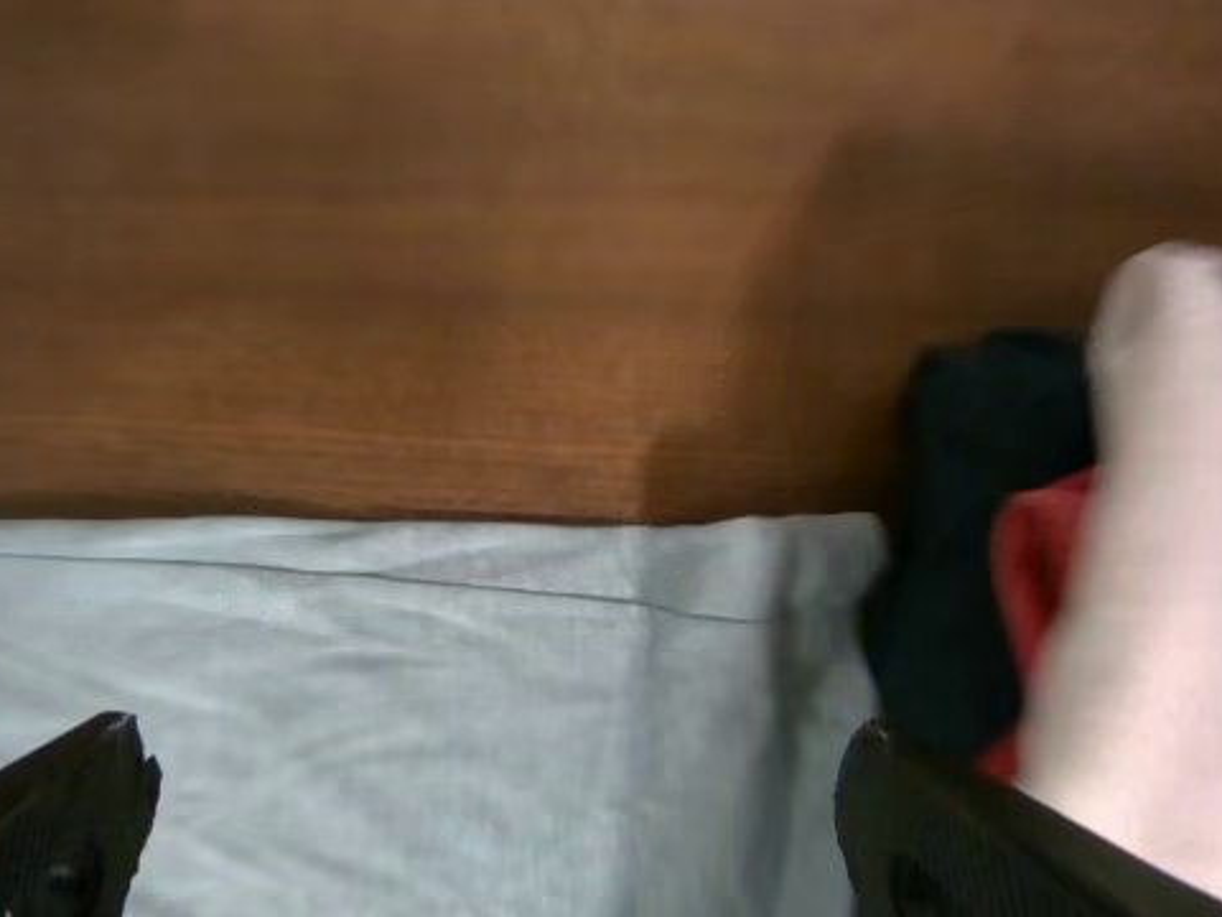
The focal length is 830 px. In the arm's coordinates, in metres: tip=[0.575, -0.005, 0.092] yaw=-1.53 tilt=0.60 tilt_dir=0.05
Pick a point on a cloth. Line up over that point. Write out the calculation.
Cloth: pixel (487, 717)
Where the gripper would land: (496, 680)
Error right in the picture ≈ -0.001 m
Error up in the picture ≈ -0.008 m
Picture right, in the arm's axes = (cos(yaw), sin(yaw)) = (cos(-1.53), sin(-1.53)) = (0.041, -0.999)
Picture up, in the arm's axes = (-sin(yaw), cos(yaw)) = (0.999, 0.041)
Move = error right × picture right + error up × picture up = -0.001 × (0.041, -0.999) + (-0.008) × (0.999, 0.041) = (-0.008, 0.001) m
New position = tip + move = (0.575, -0.005) + (-0.008, 0.001) = (0.567, -0.004) m
Distance to move = √((-0.008)² + 0.001²) = 0.008 m
Already lined up (within 0.02 m)? 0.008 < 0.02, so yes
